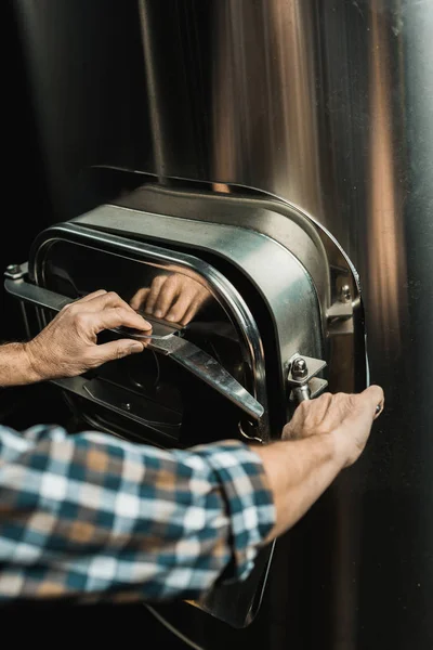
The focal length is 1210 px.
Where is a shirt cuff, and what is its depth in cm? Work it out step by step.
Pixel: (243, 499)
Edges: (231, 441), (248, 574)
Span in pixels = √((248 - 231)² + (574 - 441)²) = 134 px
Real span ≈ 13.7 cm
Depth = focal length · real span / span in pixels = 1210 · 13.7 / 134 = 123.7 cm
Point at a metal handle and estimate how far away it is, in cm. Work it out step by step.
Pixel: (156, 345)
Edges: (7, 277), (262, 407)
Span in pixels = √((262 - 7)² + (407 - 277)²) = 286 px
Real span ≈ 35.5 cm
Depth = focal length · real span / span in pixels = 1210 · 35.5 / 286 = 150.2 cm
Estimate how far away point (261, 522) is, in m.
1.237
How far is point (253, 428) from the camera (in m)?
1.514
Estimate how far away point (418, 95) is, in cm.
139.4
